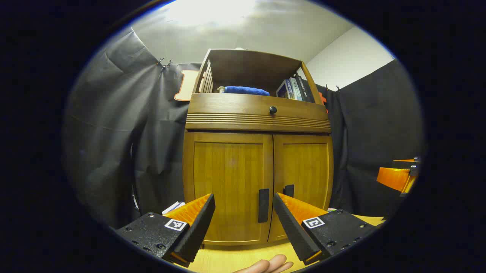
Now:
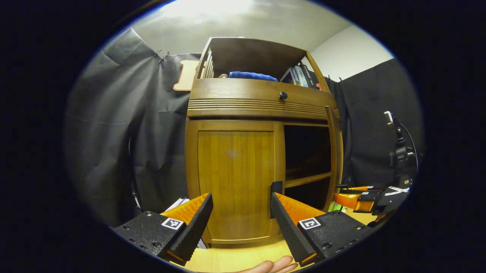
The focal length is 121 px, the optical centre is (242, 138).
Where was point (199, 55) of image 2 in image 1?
[199, 65]
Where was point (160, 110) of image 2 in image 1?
[161, 118]
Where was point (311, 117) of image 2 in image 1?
[300, 130]
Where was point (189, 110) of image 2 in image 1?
[187, 123]
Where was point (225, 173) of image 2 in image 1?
[218, 180]
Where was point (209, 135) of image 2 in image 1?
[204, 146]
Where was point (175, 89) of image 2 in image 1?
[176, 99]
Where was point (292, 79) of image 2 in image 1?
[286, 91]
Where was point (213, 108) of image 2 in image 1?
[209, 122]
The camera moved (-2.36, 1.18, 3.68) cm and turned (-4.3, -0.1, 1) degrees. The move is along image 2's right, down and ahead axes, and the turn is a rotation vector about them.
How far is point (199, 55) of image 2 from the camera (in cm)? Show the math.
Match in image 1: (199, 65)
Lens distortion: too large to triangulate
Estimated depth ≈ 69.6 cm
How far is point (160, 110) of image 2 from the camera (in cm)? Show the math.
Match in image 1: (161, 118)
Lens distortion: too large to triangulate
Estimated depth ≈ 59.6 cm
